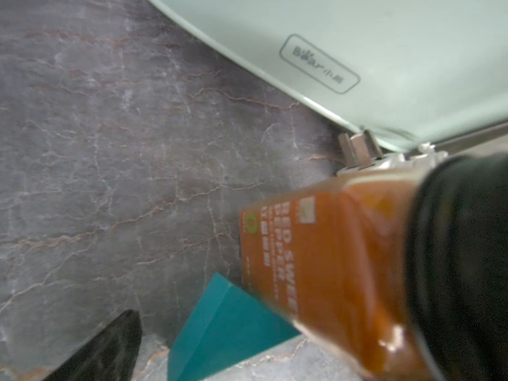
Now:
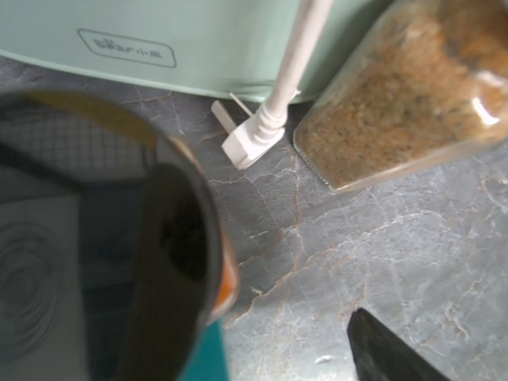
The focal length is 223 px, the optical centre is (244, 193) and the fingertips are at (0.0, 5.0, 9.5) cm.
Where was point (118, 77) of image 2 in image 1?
[272, 80]
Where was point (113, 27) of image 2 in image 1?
[329, 45]
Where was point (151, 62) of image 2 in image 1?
[325, 82]
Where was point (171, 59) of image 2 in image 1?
[347, 88]
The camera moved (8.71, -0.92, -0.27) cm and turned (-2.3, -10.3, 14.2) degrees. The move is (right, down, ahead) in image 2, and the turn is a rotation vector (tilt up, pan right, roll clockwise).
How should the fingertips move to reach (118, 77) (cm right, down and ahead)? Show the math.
Match in image 1: (272, 80)
Lens distortion: small
Without the rotation = (272, 80) rotated by (2.3, 10.3, -14.2) degrees = (283, 56)
Disparity in x = 283 - 118 = 165 px
Pixels from centre = 283 - 244 = 39 px
Depth = (focal length × move right - pixels from centre × move ahead) / disparity = (223 × 8.71 - 39 × (-0.27)) / 165 = (1942.33 - (-10.53)) / 165 = 1952.86 / 165 = 11.8 cm
Right of the camera ≈ -6.7 cm
Down from the camera ≈ -5.7 cm
Offset = (right, down, depth) - fingertips = (-6.7, -5.7, 11.8) - (0.0, 5.0, 9.5) = (-6.7, -10.7, 2.3) cm
Between the fingers? no
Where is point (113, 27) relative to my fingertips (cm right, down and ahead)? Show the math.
Match in image 1: (329, 45)
Lens distortion: small
Without the rotation = (329, 45) rotated by (2.3, 10.3, -14.2) degrees = (336, -4)
Disparity in x = 336 - 113 = 223 px
Pixels from centre = 336 - 244 = 92 px
Depth = (focal length × move right - pixels from centre × move ahead) / disparity = (223 × 8.71 - 92 × (-0.27)) / 223 = (1942.33 - (-24.84)) / 223 = 1967.17 / 223 = 8.8 cm
Right of the camera ≈ -5.2 cm
Down from the camera ≈ -6.1 cm
Offset = (right, down, depth) - fingertips = (-5.2, -6.1, 8.8) - (0.0, 5.0, 9.5) = (-5.2, -11.1, -0.7) cm
Between the fingers? no
